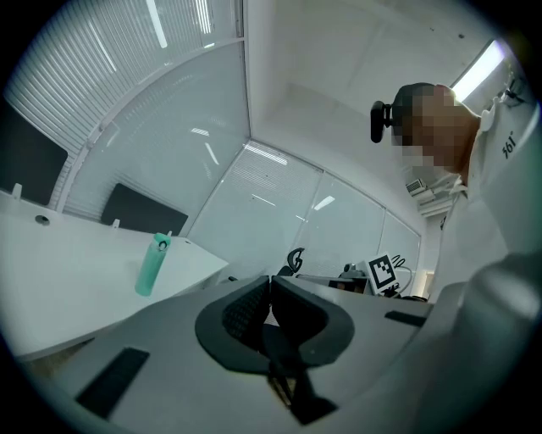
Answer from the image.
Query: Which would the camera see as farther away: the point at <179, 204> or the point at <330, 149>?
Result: the point at <330, 149>
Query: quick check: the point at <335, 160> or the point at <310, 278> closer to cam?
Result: the point at <310, 278>
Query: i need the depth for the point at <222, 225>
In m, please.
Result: 1.4 meters
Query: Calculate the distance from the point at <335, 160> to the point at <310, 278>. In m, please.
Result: 2.0 meters
